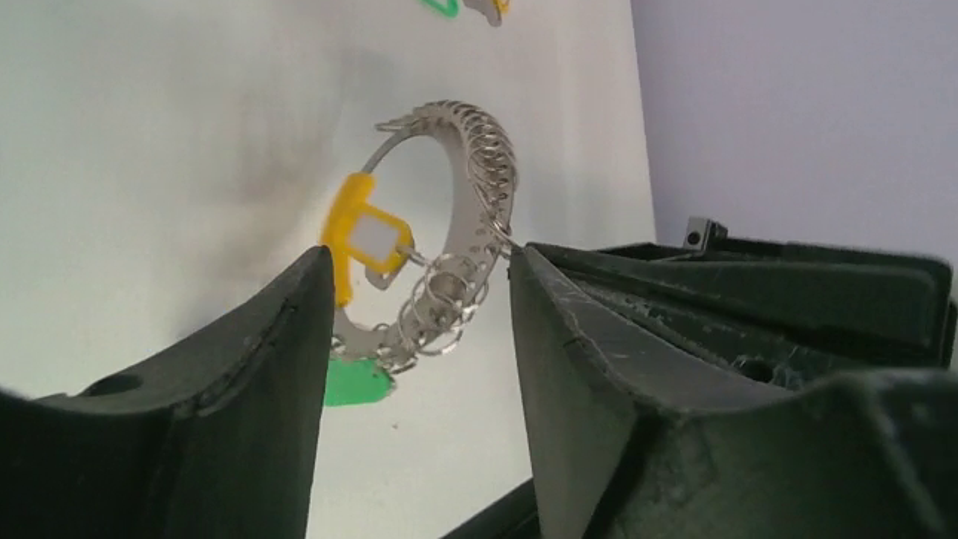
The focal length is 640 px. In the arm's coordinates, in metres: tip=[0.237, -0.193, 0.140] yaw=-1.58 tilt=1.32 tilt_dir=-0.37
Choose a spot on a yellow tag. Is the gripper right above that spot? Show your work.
Yellow tag: pixel (366, 241)
Spot straight below the gripper: (117, 293)
Gap right in the image ≈ 0.064 m
Gap up in the image ≈ 0.022 m
Image right, in the arm's axes = (cos(yaw), sin(yaw)) = (cos(-1.58), sin(-1.58)) = (-0.009, -1.000)
Image up, in the arm's axes = (-sin(yaw), cos(yaw)) = (1.000, -0.009)
Move = gap right × image right + gap up × image up = 0.064 × (-0.009, -1.000) + 0.022 × (1.000, -0.009) = (0.021, -0.064) m
Goal = tip + move = (0.237, -0.193) + (0.021, -0.064) = (0.258, -0.257) m
Length of the move = √(0.021² + (-0.064)²) = 0.067 m
Lined up (within 0.02 m)? 0.067 ≥ 0.02, so no
